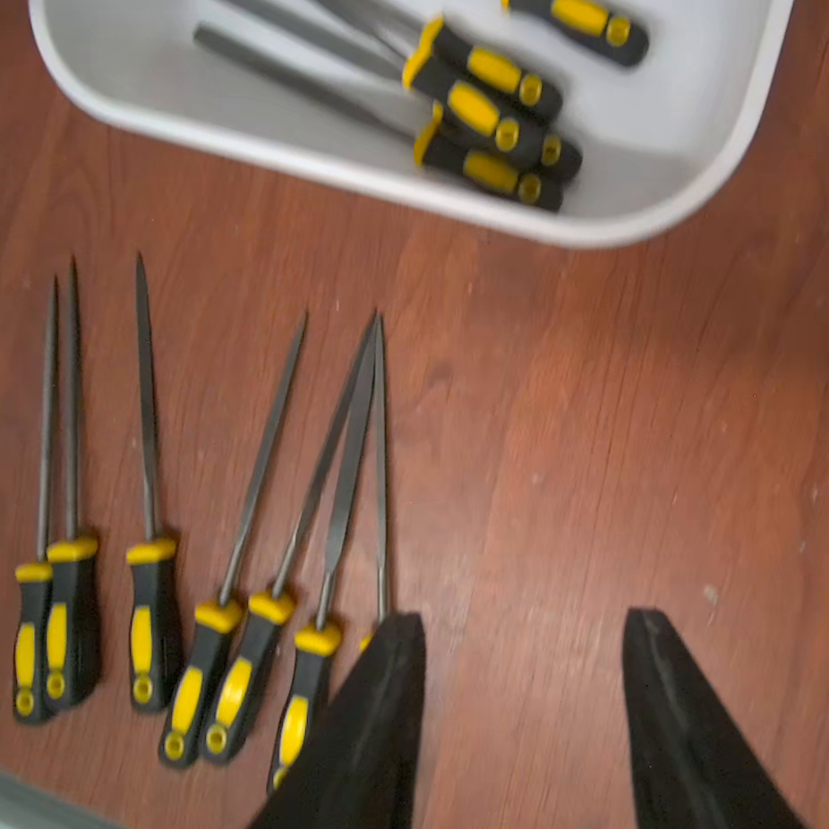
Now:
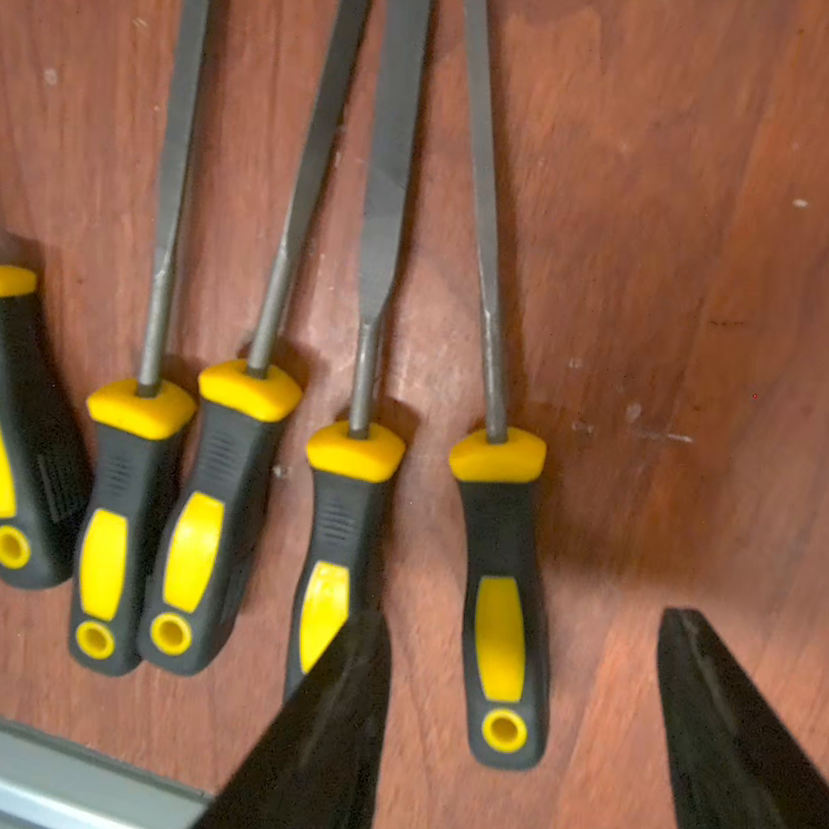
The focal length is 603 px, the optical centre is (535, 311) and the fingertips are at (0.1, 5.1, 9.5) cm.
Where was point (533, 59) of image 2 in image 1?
[405, 459]
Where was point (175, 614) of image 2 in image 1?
[220, 727]
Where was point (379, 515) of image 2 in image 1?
[325, 672]
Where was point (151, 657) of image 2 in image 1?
[204, 754]
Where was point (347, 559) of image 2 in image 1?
[309, 696]
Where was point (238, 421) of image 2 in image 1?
[263, 622]
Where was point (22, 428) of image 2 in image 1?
[159, 623]
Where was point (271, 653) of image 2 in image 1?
[261, 761]
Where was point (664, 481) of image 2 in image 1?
[464, 660]
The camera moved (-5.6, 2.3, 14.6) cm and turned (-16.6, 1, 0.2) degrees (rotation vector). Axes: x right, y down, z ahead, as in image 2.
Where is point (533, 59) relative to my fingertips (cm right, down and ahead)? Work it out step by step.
Match in image 1: (405, 459)
Lens distortion: small, but non-square pixels can throw off triangulation
Estimated depth ≈ 10.0 cm
Right of the camera ≈ 0.0 cm
Down from the camera ≈ -3.9 cm
From the fingertips = (right, down, depth) - fingertips = (0.0, -3.9, 10.0) - (0.1, 5.1, 9.5) = (-0.1, -9.0, 0.5) cm
Is that point where the fingertips would close? no
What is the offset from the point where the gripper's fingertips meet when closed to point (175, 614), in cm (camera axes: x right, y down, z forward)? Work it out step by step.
Match in image 1: (220, 727)
Lens distortion: small, but non-square pixels can throw off triangulation
Estimated depth ≈ 11.7 cm
Right of the camera ≈ -7.0 cm
Down from the camera ≈ 5.5 cm
From the fingertips = (right, down, depth) - fingertips = (-7.0, 5.5, 11.7) - (0.1, 5.1, 9.5) = (-7.1, 0.4, 2.2) cm
Is that point where the fingertips would close? no
